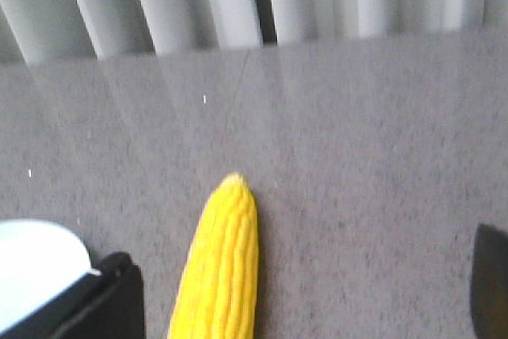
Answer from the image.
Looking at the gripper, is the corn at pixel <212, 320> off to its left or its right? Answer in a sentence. For alignment with the corn at pixel <212, 320>, the direction of travel is left.
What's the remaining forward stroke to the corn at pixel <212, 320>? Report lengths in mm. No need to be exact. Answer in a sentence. The fingertips would draw even with the corn at pixel <212, 320> after a forward move of 161 millimetres.
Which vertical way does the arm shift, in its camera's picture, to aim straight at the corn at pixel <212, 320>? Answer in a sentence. In the camera picture, the jaws need to travel toward the corn at pixel <212, 320> by going down.
